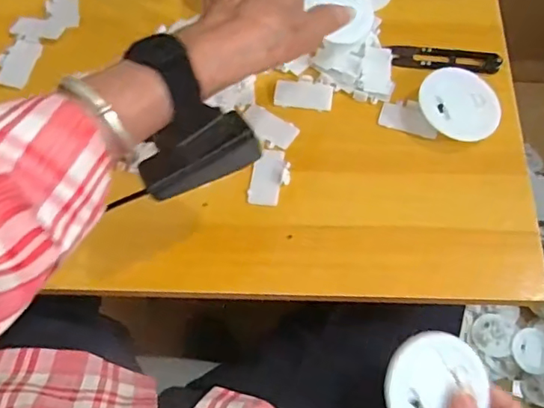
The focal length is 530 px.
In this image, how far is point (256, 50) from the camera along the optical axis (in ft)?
1.014

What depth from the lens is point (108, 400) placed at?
0.325 m

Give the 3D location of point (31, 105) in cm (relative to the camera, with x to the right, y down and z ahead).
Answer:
(-11.6, -4.8, 26.4)

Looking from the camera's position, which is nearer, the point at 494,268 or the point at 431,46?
the point at 494,268

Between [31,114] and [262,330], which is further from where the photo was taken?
[262,330]

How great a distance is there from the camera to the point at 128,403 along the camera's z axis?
0.327 m

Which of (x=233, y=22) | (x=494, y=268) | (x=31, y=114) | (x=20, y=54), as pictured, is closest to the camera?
(x=31, y=114)

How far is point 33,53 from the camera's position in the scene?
0.480 m

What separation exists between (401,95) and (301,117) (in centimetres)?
8.6

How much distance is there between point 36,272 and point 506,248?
30.0 cm

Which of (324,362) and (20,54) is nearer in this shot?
(324,362)

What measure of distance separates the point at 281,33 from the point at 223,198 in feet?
0.465

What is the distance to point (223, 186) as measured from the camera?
414 millimetres

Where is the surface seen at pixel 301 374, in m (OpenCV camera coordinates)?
(0.021, 0.124, 0.388)

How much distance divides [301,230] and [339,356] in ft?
0.322

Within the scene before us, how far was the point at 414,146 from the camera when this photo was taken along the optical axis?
0.421 meters

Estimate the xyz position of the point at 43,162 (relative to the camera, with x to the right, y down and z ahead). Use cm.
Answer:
(-10.5, -1.9, 25.3)

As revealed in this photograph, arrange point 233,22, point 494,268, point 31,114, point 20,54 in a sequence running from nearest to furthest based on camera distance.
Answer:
point 31,114 → point 233,22 → point 494,268 → point 20,54

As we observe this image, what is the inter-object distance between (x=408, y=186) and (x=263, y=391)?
0.185m

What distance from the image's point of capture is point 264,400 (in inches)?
14.41

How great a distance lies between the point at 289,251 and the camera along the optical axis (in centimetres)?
39.3

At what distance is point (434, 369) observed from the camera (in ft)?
1.062

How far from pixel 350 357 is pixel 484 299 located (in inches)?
4.12
